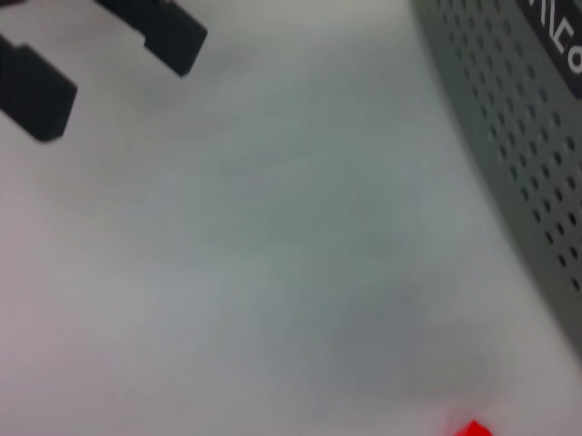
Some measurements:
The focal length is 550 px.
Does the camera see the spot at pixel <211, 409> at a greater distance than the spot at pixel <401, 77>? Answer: no
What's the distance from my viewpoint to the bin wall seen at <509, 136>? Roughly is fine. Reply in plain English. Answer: From where the picture was taken, the bin wall seen at <509, 136> is about 23 cm away.
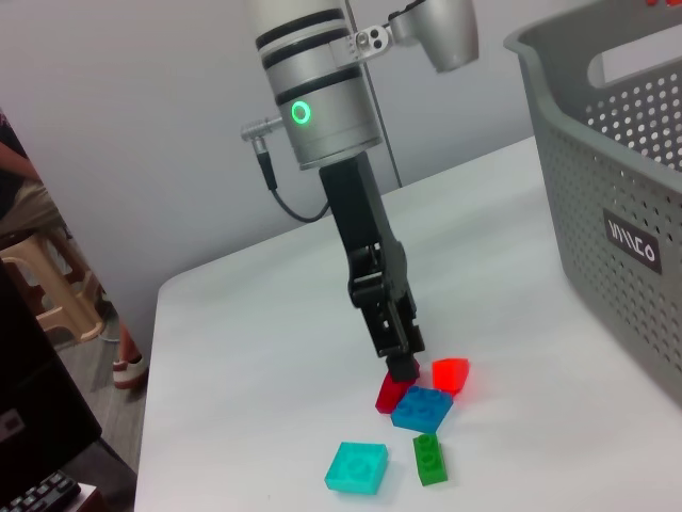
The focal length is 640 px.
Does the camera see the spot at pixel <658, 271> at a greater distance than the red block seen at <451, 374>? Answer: no
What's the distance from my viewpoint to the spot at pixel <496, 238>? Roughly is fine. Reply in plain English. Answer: From where the picture was taken, the spot at pixel <496, 238> is about 61 cm away.
